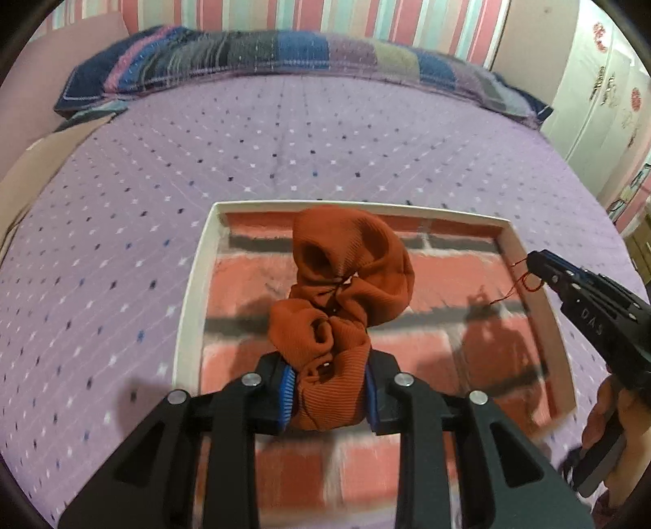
(1) I'm trying to figure out if the spot at (x=516, y=317) or the spot at (x=305, y=306) is closer to the camera. Which? Answer in a sentence.
Solution: Of the spot at (x=516, y=317) and the spot at (x=305, y=306), the one in front from the camera's view is the spot at (x=305, y=306).
(2) How far is the spot at (x=158, y=92) from me, looking through this camera? Answer in mm. No need to be exact. Answer in a sentence.
Solution: The spot at (x=158, y=92) is at a depth of 533 millimetres.
(3) What depth does the camera see the spot at (x=312, y=461) at? Answer in mm. No need to be exact. Answer in a sentence.
Solution: The spot at (x=312, y=461) is at a depth of 128 millimetres.
(4) Let me check the distance from the spot at (x=145, y=167) to the spot at (x=516, y=317). Answer in mm. No need to be exact. Answer in a sentence.
Solution: Measured point to point, the spot at (x=145, y=167) and the spot at (x=516, y=317) are 525 millimetres apart.
(5) Work out how far the spot at (x=523, y=309) is from the camera's viewpoint. Answer in mm. No need to be exact. Answer in a sentence.
Solution: Along the camera's viewing axis, the spot at (x=523, y=309) is 212 millimetres out.
(6) Give the depth of the spot at (x=176, y=195) relative to the camera. Answer in mm. No need to be exact. Answer in a sentence.
Solution: The spot at (x=176, y=195) has a depth from the camera of 258 millimetres.
